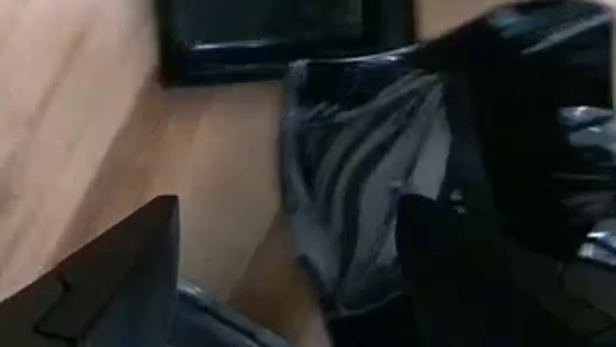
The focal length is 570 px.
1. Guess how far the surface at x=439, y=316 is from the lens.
9.4 cm.
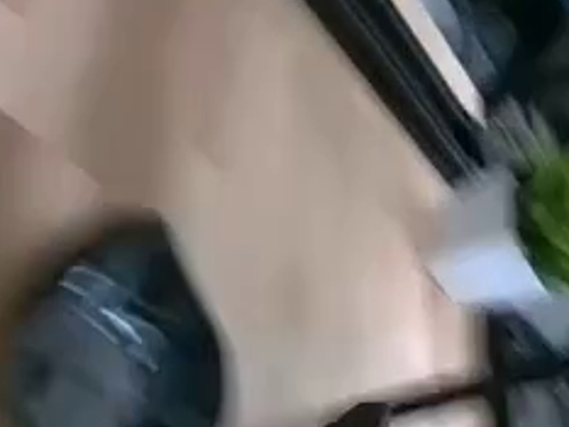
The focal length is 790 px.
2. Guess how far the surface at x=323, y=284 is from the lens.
41.8 cm.
